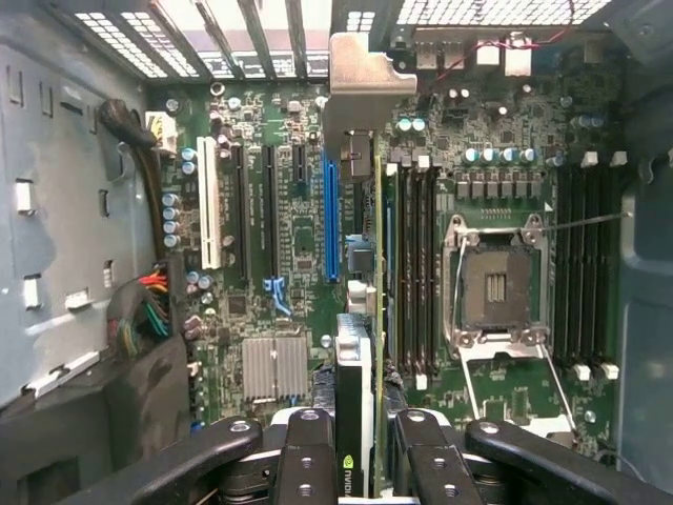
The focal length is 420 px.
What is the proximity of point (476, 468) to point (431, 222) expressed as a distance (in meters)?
0.208

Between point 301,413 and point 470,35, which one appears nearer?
point 301,413

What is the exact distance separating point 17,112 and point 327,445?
172mm

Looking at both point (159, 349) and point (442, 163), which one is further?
point (442, 163)

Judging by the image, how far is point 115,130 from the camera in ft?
0.712

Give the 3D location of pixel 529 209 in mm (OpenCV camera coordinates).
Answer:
(137, -33, 290)

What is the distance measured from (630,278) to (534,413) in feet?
0.389

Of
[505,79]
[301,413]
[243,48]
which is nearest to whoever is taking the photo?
[301,413]

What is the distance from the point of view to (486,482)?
0.309ft

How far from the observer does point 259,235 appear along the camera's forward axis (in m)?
0.285

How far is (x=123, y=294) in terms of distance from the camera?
0.225 metres

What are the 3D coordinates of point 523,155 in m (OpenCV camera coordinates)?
(0.129, -0.070, 0.283)

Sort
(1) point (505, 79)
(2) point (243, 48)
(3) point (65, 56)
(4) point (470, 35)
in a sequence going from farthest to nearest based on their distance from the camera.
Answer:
(1) point (505, 79) → (4) point (470, 35) → (2) point (243, 48) → (3) point (65, 56)

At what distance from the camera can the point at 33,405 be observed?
0.512 ft

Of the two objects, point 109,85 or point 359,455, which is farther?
point 109,85

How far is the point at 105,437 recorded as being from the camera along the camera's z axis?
0.174 m

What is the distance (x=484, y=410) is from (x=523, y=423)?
0.030 m

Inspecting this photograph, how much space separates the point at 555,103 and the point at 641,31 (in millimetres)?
66

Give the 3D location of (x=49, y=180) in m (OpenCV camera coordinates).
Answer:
(-0.125, -0.034, 0.178)

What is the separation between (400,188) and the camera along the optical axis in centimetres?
28.2

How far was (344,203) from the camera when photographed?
11.23 inches

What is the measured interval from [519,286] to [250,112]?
223 mm

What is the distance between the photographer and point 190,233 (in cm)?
28.4
